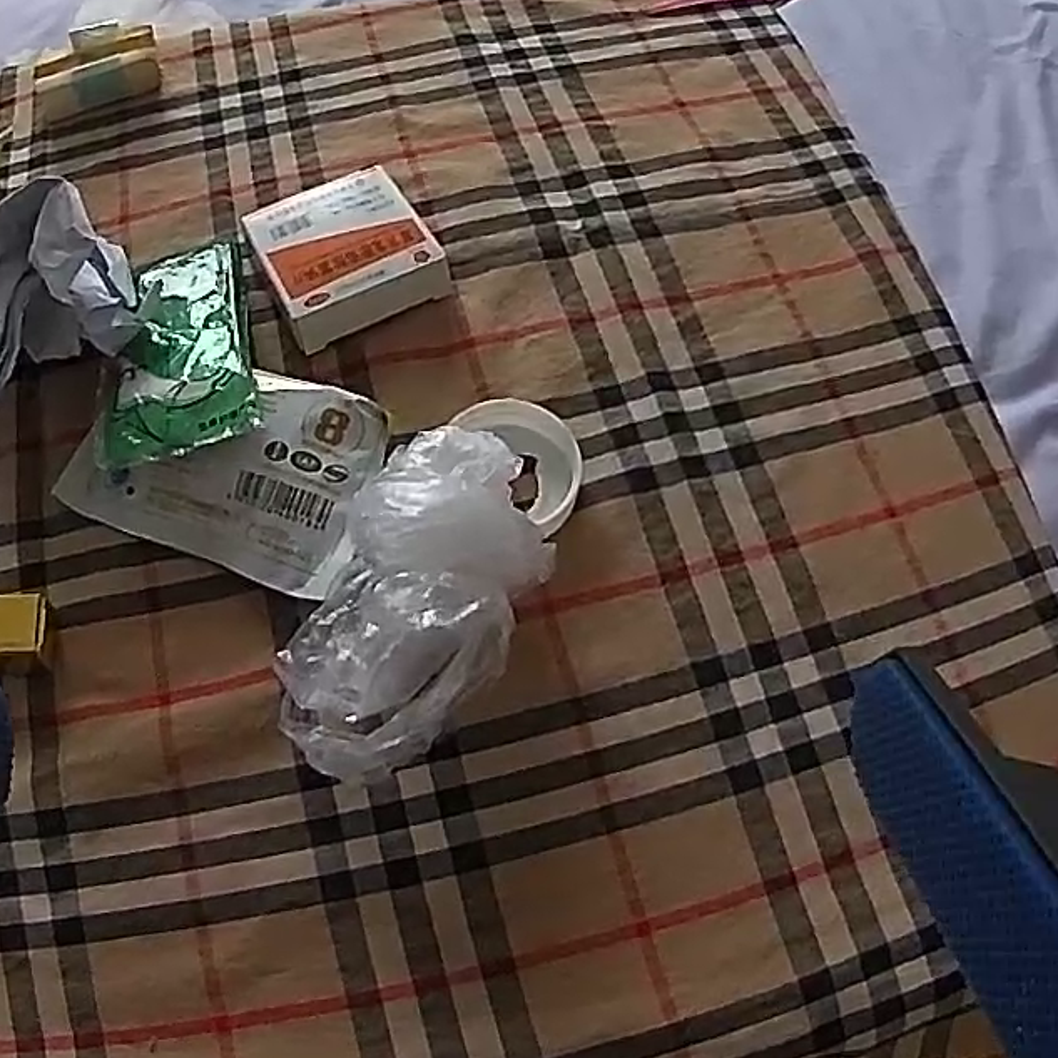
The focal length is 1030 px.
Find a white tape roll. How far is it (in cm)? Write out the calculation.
Position in the image: (540, 427)
Edge pixels: (489, 399), (574, 507)
Size in the image = sqrt((574 - 489)^2 + (507 - 399)^2) = 137 px
Physical size ≈ 3.8 cm
Depth = focal length * physical size / size in the image = 1030 * 3.8 / 137 = 28.6 cm
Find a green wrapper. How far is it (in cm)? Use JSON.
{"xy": [188, 388], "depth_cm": 27.2}
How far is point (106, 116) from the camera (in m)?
0.38
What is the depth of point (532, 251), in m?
0.32
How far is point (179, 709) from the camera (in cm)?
24.7
